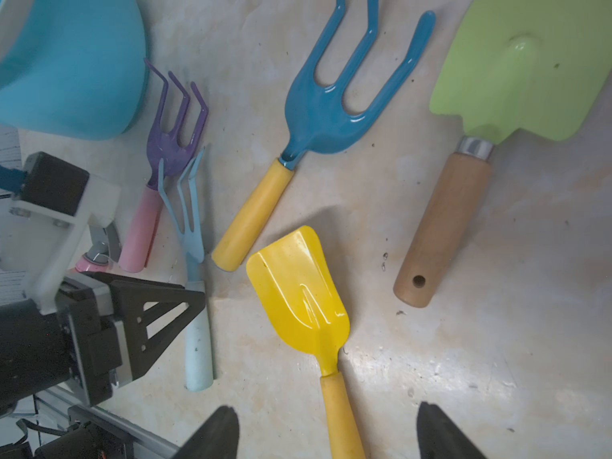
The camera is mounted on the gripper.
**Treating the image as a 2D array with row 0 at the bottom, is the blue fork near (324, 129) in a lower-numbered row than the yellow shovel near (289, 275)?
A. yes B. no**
B

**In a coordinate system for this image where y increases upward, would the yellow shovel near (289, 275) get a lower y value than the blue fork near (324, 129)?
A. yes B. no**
A

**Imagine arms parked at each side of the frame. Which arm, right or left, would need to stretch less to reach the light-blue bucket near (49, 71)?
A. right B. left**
B

